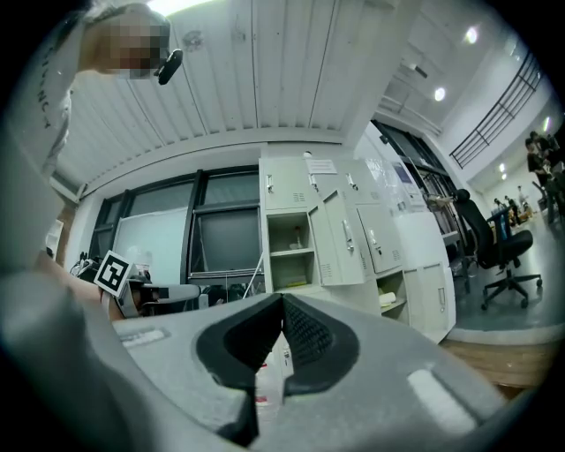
What's the depth to pixel (186, 290)? Tell me briefly.
Around 8.0 inches.
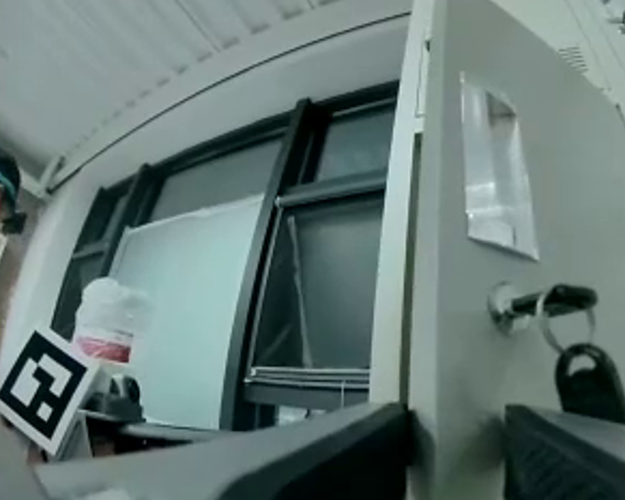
What's the depth to pixel (243, 417)? Tell me briefly.
Around 51.9 inches.
